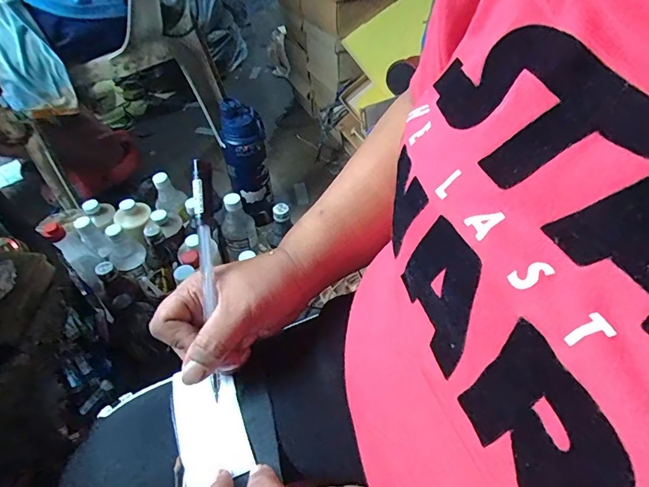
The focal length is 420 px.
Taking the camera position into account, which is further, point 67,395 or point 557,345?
point 67,395

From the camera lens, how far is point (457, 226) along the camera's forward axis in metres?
0.16

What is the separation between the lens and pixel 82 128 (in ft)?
3.11

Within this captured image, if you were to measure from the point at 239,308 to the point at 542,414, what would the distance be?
0.20 m

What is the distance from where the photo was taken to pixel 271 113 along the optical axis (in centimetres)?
143.5

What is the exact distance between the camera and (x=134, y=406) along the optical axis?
1.061 feet

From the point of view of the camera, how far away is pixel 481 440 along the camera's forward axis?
0.493 ft

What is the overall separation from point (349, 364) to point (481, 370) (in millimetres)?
127

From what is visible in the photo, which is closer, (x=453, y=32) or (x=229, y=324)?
(x=453, y=32)

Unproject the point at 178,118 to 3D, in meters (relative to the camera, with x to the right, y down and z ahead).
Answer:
(-0.459, -0.393, 1.323)

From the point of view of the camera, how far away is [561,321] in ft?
0.40

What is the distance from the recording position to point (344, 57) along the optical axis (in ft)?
3.31

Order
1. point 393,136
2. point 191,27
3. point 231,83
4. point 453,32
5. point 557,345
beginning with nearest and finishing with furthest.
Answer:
point 557,345 < point 453,32 < point 393,136 < point 191,27 < point 231,83

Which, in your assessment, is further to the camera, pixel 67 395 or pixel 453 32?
pixel 67 395

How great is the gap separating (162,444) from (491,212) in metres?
0.26

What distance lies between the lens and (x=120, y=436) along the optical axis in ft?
1.00

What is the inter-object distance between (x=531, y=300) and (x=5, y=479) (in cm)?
75.2

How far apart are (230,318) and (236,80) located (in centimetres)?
138.8

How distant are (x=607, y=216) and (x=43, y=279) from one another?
23.42 inches

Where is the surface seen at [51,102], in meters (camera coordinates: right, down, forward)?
(-0.492, -0.252, 0.757)

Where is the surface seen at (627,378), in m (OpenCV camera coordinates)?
(0.076, 0.034, 0.106)

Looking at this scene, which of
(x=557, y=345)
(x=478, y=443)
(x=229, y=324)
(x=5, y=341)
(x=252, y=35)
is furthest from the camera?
(x=252, y=35)

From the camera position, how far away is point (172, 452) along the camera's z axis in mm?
275
